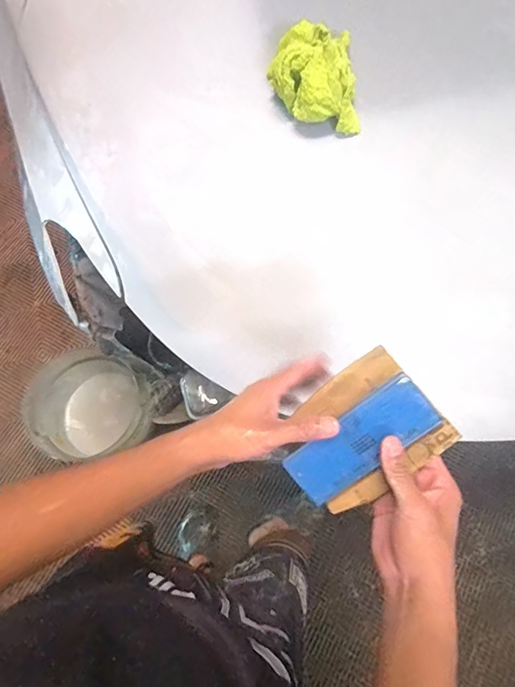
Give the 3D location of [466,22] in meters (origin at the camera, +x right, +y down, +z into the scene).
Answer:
(0.321, -0.494, 0.644)

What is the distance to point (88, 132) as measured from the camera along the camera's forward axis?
0.643m

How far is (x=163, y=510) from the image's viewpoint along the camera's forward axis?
49.91 inches

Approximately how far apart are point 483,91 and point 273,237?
1.257ft

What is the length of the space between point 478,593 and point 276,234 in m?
1.352

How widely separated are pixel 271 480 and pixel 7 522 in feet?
3.433

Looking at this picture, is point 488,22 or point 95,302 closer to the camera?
point 488,22

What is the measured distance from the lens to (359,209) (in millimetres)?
636

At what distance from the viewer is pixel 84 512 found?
0.353m

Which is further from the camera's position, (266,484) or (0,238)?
(0,238)

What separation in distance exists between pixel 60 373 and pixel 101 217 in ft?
2.338

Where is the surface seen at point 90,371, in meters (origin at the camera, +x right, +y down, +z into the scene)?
(-0.508, 0.084, 1.278)

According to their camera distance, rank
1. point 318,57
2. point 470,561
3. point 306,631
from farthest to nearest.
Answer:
point 470,561 > point 306,631 > point 318,57

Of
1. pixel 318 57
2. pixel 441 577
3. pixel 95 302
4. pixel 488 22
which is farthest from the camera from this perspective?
pixel 95 302

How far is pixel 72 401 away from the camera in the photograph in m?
1.285

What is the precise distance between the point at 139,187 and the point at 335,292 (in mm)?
346

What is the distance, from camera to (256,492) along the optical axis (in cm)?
129.8

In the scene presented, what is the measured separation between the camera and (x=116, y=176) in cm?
65.3

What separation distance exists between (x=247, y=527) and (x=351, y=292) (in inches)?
35.73

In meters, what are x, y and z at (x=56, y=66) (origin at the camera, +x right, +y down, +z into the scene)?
(-0.305, -0.420, 0.637)

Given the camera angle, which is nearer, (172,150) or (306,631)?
(172,150)

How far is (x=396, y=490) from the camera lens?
36.0 cm

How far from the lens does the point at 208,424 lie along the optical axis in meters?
0.390
